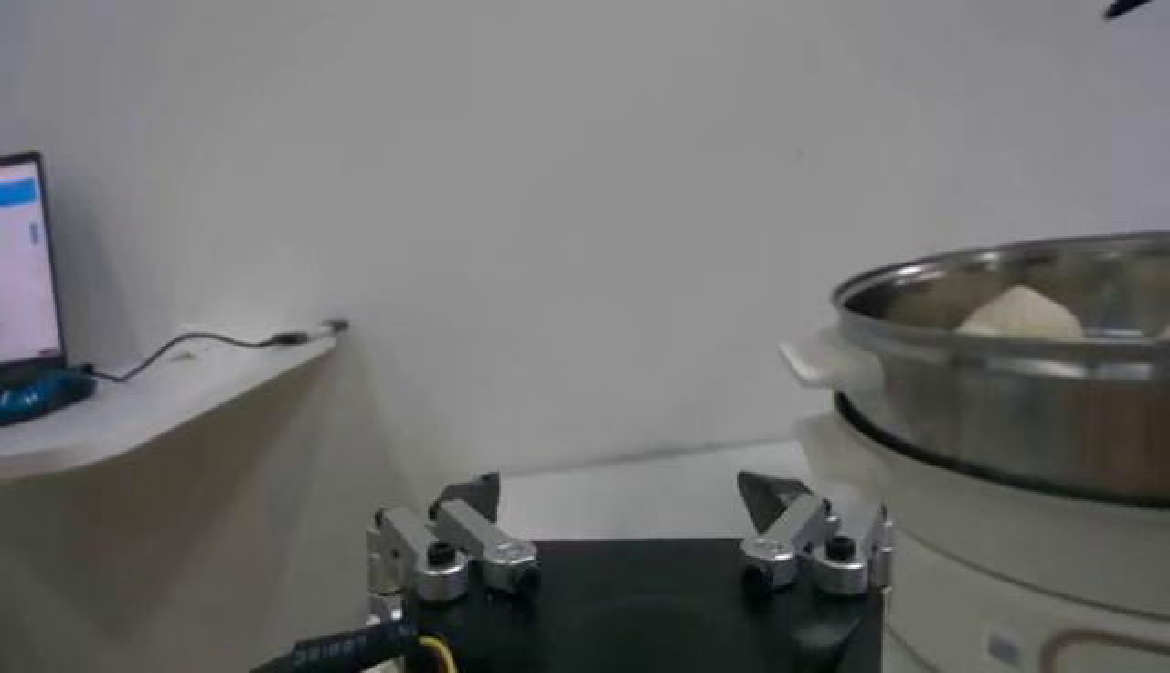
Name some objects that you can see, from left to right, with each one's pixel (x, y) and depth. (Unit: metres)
1. laptop: [31, 339]; 0.674 m
2. white steamed bun: [1021, 311]; 0.409 m
3. white electric steamer pot: [1024, 483]; 0.275 m

